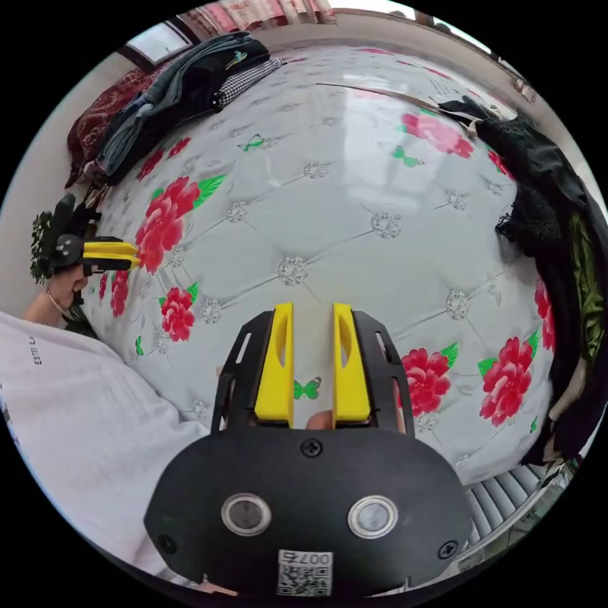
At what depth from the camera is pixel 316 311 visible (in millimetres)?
195

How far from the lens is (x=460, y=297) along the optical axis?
0.16m

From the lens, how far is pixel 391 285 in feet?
0.59

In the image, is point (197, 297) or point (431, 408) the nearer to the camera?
point (431, 408)

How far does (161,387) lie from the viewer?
245mm

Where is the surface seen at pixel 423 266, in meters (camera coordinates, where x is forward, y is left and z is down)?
(0.174, -0.136, -0.049)

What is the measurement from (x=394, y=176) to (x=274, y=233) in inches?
7.27

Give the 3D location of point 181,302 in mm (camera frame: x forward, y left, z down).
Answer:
(239, 193, -11)

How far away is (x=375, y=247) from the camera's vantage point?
185mm

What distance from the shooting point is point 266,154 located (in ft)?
0.73

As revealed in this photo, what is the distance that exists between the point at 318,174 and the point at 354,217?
8.7 centimetres

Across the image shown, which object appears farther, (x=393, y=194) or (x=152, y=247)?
(x=152, y=247)

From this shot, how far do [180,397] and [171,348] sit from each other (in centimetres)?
8.4

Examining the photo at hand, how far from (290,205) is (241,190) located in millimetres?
93

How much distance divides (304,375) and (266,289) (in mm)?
110

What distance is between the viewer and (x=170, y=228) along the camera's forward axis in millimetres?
261

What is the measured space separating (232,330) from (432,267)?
0.843ft

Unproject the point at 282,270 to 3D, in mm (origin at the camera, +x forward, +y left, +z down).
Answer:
(205, 26, -47)

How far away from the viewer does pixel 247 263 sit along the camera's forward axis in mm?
215

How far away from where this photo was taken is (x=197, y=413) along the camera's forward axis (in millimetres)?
225

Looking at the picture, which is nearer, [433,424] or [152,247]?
[433,424]
